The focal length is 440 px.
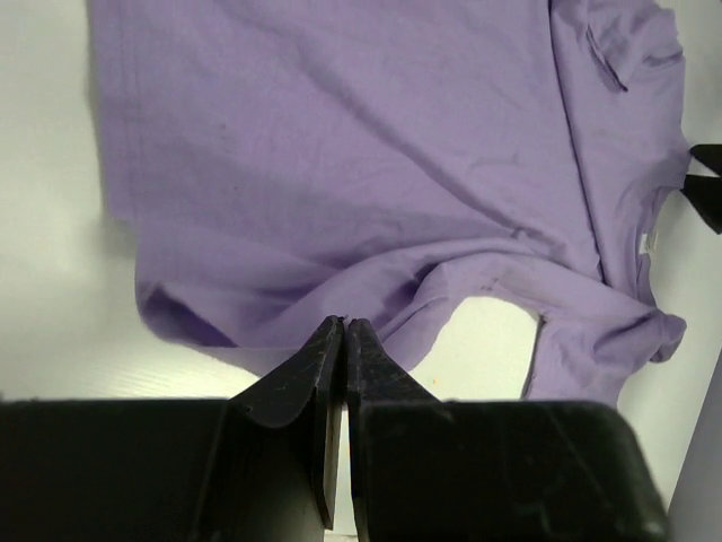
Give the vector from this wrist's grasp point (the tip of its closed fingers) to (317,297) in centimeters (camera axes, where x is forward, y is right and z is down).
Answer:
(14.2, -2.5, -0.3)

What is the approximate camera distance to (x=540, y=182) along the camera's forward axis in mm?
417

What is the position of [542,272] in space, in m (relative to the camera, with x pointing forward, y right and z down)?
(0.435, 0.176, -0.005)

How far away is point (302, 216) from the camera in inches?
11.76

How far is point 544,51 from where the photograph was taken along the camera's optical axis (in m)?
0.393

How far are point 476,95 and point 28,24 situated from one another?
0.972 feet

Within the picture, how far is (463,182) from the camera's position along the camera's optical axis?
0.365 meters

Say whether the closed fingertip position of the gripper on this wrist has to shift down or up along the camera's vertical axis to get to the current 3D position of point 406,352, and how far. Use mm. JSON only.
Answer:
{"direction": "down", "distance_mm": 39}

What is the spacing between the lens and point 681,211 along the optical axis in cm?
56.9

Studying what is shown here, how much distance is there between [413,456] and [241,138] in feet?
0.886

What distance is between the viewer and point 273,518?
56mm

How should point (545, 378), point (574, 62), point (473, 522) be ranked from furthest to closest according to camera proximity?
point (545, 378), point (574, 62), point (473, 522)

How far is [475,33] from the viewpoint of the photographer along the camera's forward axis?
0.351 m

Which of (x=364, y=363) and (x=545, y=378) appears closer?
(x=364, y=363)

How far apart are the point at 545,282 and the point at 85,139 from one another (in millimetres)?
398

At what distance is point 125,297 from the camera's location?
0.252 m

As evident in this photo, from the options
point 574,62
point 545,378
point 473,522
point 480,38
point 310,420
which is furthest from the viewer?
point 545,378

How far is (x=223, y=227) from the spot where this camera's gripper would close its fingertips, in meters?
0.156

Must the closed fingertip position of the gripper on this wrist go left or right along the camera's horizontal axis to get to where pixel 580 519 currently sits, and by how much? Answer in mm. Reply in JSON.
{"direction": "right", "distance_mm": 20}

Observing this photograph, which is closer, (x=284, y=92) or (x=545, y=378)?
(x=284, y=92)

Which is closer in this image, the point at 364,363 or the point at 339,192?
the point at 364,363

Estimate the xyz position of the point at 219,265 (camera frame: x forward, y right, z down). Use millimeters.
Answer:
(275, -90, -7)

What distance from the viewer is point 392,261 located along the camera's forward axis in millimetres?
328

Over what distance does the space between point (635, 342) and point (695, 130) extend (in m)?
0.281

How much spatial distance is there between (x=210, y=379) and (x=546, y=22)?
407 mm

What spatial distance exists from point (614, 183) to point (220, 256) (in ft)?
1.402

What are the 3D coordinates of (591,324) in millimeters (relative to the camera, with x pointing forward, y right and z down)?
(498, 258, 54)
